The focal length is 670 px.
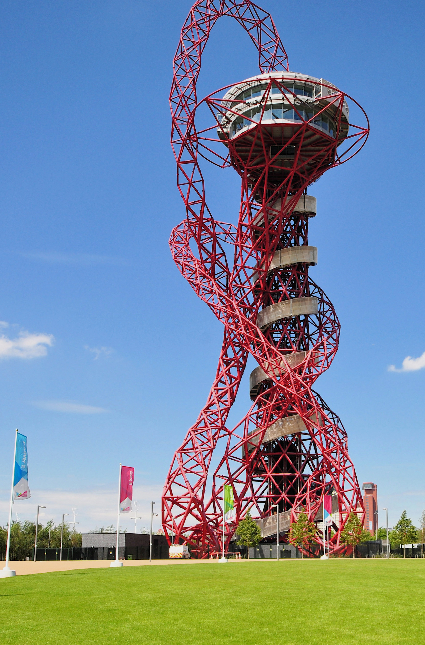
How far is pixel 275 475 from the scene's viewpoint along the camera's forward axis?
171 ft

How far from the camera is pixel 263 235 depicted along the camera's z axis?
52.5 meters

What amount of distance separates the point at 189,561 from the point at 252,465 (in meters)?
14.1

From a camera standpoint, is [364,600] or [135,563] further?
[135,563]

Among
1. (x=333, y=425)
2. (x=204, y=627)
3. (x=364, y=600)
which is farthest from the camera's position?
(x=333, y=425)

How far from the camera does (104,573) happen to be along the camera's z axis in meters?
26.2

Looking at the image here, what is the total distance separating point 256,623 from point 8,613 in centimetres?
561

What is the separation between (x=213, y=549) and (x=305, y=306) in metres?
19.6

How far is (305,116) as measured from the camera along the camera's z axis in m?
48.5

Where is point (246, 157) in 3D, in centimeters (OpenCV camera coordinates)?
(277, -1333, 5355)

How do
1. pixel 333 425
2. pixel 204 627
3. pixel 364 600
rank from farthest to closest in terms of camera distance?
pixel 333 425
pixel 364 600
pixel 204 627

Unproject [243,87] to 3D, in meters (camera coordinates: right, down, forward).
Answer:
(2.35, -17.74, 49.94)

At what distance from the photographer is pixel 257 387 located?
185 feet

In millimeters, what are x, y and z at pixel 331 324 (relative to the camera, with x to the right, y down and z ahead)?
(9466, 145, 53046)

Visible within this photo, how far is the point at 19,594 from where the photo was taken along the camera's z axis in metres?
18.4

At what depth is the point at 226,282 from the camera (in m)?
53.8

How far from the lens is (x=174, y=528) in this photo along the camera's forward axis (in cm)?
4953

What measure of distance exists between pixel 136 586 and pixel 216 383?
33.2 metres

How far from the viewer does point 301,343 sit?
178 ft

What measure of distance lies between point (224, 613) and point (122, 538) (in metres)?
39.0

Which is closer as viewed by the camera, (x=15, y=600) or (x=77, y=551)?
(x=15, y=600)

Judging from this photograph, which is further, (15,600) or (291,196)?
(291,196)

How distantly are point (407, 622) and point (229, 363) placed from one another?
40759 millimetres
